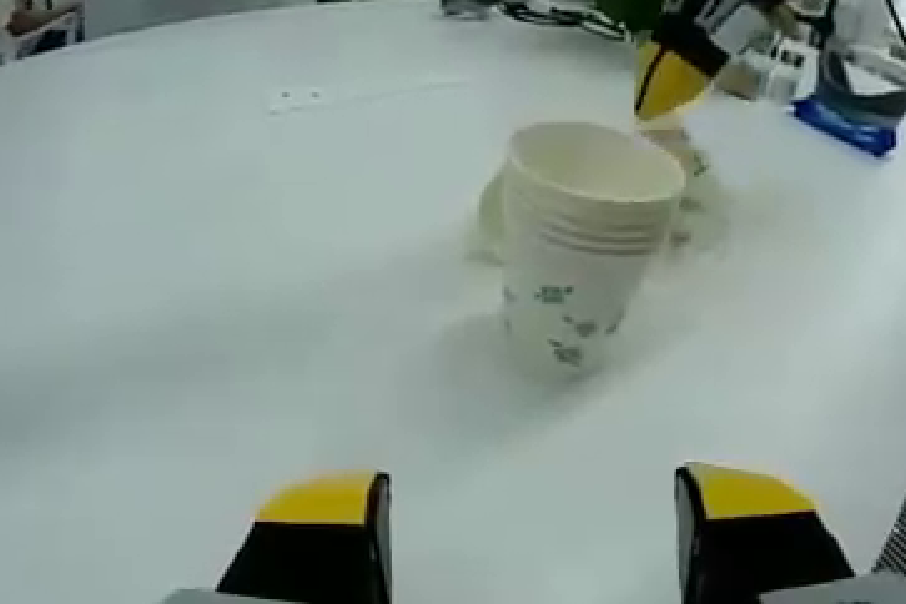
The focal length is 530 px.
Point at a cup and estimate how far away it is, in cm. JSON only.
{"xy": [577, 265], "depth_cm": 20.1}
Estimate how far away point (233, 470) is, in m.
0.175
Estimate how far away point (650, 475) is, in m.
0.207
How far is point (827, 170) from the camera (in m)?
0.566
